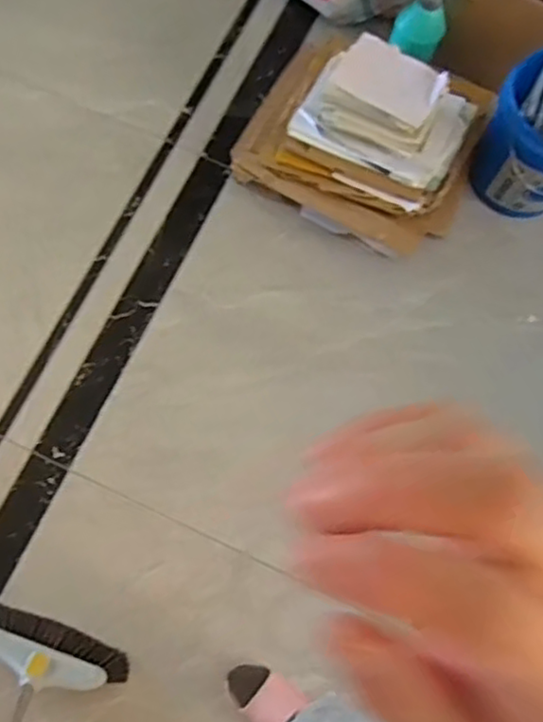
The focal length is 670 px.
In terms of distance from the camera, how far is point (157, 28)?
5.779 feet

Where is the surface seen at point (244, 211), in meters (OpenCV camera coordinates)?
(-0.065, -0.338, 1.562)

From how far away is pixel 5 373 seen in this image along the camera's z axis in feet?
4.50

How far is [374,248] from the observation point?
60.35 inches

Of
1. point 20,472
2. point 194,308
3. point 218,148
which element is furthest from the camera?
point 218,148

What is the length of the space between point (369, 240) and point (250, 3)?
2.543ft

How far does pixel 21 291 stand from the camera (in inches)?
56.46

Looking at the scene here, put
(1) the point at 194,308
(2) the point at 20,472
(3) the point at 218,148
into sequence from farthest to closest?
(3) the point at 218,148 → (1) the point at 194,308 → (2) the point at 20,472

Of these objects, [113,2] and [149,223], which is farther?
[113,2]

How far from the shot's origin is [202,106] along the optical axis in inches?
66.28

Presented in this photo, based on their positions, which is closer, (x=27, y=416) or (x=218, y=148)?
(x=27, y=416)

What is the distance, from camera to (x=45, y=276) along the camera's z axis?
1444 millimetres

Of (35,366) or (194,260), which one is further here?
(194,260)

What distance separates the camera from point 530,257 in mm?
1635

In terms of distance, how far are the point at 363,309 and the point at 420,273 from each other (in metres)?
0.15

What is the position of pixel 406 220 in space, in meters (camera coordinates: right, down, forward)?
(0.291, -0.304, 1.532)

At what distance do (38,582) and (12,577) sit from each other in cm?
5.4

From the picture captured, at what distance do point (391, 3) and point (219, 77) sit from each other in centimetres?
46.1

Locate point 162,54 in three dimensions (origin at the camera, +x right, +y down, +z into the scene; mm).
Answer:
(-278, -764, 1732)

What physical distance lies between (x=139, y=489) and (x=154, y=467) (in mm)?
53

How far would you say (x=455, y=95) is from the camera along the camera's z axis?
5.018 feet

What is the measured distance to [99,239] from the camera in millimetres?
1498

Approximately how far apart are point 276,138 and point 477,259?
20.67 inches
